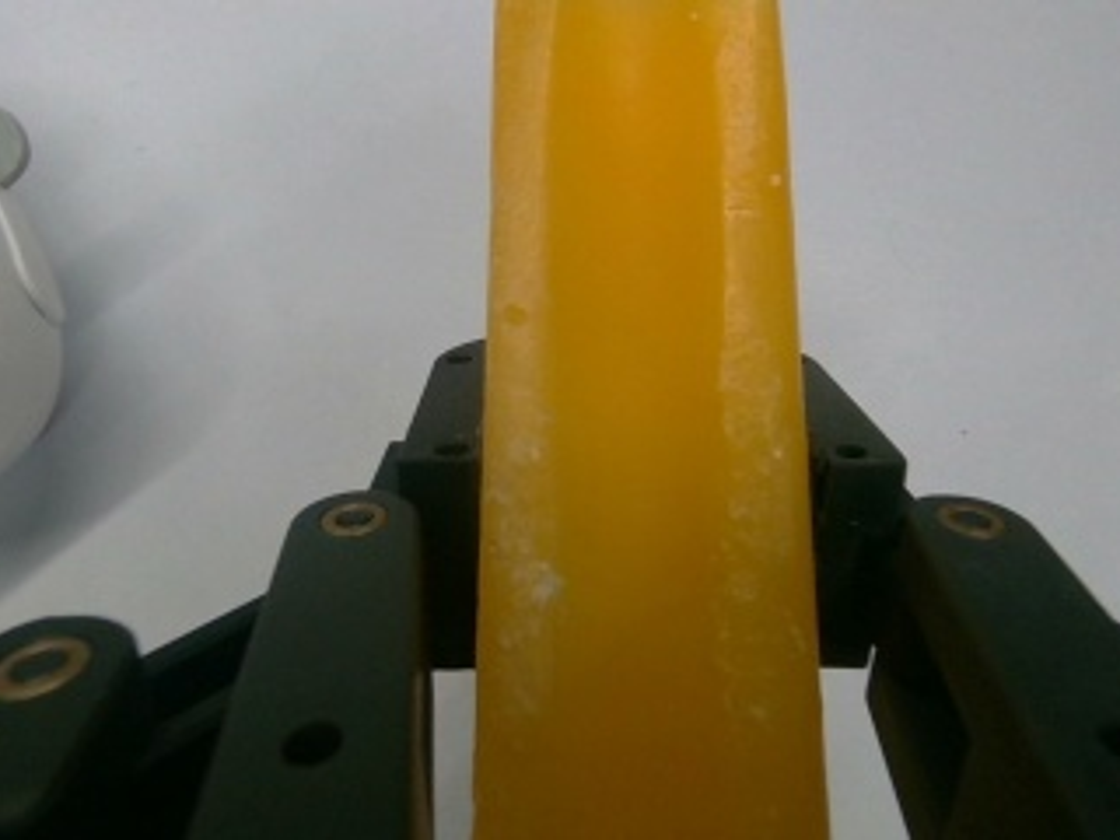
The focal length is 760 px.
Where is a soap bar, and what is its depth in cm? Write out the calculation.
Position in the image: (649, 708)
Endpoints: (484, 420), (799, 420)
Size in the image = 799 - 484 = 315 px
Actual size ≈ 3.1 cm
Distance = focal length * actual size / size in the image = 760 * 3.1 / 315 = 7.5 cm
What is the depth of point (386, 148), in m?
0.221
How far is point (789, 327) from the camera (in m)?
0.078
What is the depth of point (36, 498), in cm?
18.8
